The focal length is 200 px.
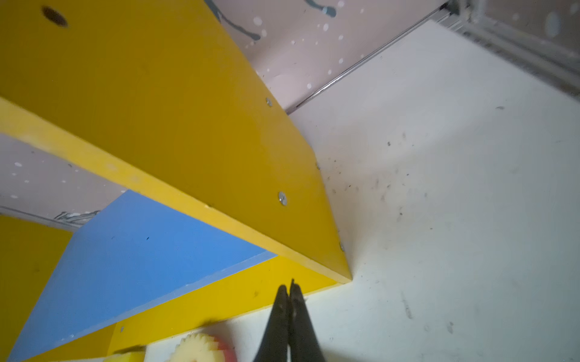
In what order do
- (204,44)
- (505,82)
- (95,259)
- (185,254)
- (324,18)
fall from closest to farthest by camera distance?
(204,44), (185,254), (505,82), (95,259), (324,18)

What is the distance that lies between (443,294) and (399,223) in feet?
0.231

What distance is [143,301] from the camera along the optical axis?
0.181 m

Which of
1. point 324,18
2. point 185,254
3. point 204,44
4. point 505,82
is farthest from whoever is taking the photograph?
point 324,18

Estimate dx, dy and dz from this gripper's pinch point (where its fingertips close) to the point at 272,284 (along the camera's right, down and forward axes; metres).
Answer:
(-0.022, 0.084, 0.180)

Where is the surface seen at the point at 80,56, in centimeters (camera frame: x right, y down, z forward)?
(-6.9, -3.8, 6.7)

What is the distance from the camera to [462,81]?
0.882ft

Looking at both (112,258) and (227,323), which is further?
(227,323)

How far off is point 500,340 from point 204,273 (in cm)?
23.3

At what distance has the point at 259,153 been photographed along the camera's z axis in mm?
156

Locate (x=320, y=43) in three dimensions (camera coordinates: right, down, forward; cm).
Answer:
(6.1, -24.8, 40.1)

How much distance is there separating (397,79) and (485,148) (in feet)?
0.546

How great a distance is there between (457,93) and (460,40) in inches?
3.97

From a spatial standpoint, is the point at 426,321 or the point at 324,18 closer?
the point at 426,321

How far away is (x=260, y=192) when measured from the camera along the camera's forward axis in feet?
0.437

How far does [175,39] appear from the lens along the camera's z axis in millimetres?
120

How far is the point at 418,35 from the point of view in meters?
0.349

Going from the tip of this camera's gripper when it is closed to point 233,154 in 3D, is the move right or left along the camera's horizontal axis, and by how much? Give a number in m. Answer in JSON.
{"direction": "left", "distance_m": 0.033}

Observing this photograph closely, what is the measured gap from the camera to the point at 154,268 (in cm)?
19.5

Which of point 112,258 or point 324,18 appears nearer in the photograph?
point 112,258

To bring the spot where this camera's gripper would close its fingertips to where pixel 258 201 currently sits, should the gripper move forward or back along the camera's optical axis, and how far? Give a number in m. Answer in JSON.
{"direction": "forward", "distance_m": 0.031}

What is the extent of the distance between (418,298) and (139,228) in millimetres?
322

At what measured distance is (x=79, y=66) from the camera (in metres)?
0.066

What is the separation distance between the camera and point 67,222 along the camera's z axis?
69.5 centimetres

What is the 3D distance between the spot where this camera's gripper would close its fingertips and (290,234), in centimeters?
5.2

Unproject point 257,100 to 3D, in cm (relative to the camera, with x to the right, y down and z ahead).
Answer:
(-3.1, -7.3, 20.4)

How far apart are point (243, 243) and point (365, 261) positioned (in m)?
0.154
